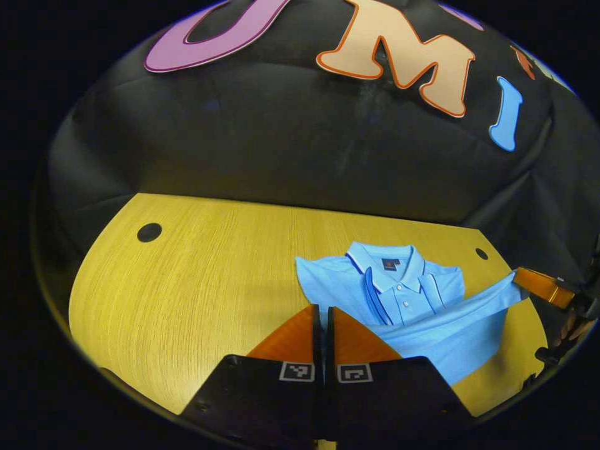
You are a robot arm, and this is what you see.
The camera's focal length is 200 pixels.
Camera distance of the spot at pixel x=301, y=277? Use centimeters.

roughly 27.0 centimeters

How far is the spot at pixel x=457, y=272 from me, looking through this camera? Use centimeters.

roughly 29.2 centimeters

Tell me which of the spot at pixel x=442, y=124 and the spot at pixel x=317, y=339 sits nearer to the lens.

the spot at pixel x=317, y=339

